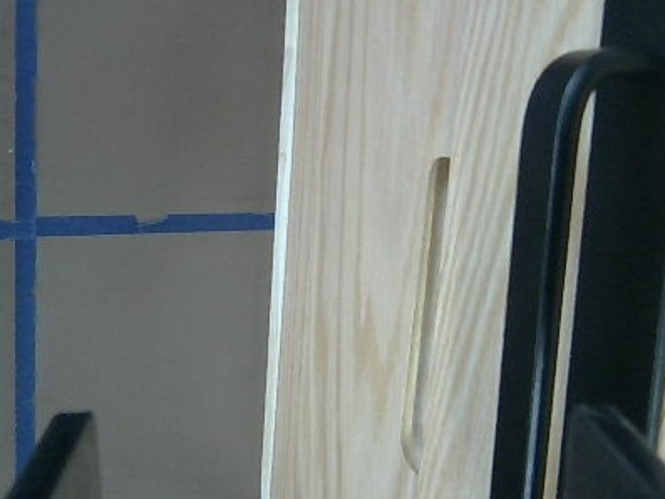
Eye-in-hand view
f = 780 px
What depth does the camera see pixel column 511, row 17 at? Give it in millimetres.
248

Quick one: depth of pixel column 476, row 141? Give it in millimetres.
264

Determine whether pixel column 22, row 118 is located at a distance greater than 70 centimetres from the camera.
no

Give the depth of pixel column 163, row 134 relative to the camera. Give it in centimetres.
39.2

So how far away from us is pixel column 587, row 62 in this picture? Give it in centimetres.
19.4

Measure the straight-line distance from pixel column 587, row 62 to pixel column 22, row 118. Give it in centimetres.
26.6

